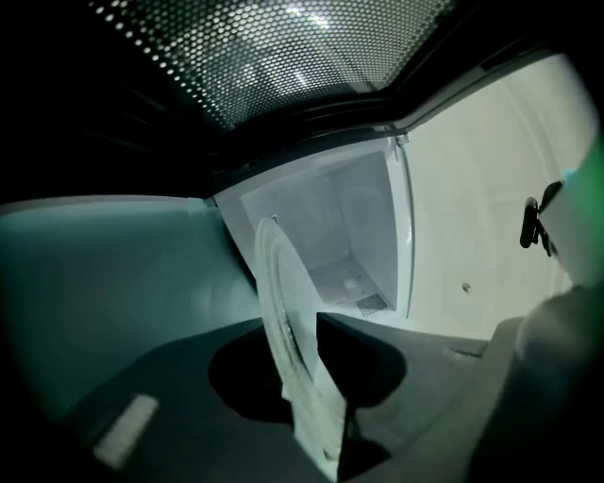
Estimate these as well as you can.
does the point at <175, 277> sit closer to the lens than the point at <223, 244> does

yep

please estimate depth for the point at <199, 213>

5.6 in

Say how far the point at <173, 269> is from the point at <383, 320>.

13.0 in

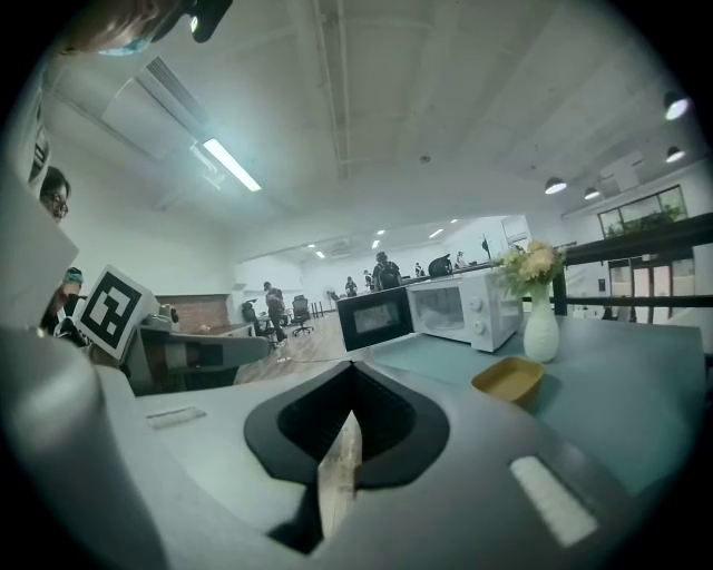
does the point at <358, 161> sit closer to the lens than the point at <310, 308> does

yep

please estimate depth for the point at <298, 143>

80.7 in

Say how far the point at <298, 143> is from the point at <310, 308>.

138.7 in

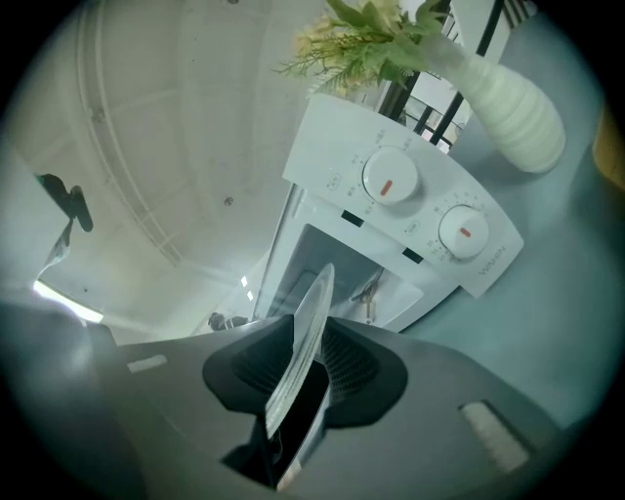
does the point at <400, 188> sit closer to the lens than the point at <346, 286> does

yep

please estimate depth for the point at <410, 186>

3.1 in

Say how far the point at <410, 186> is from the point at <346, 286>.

18.1 in

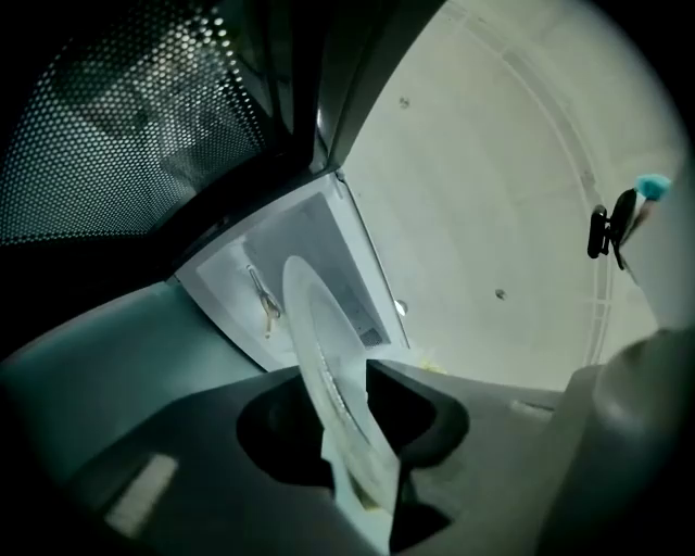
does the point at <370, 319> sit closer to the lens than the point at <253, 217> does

nope

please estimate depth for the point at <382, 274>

8.8 in

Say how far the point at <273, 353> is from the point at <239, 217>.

8.0 in

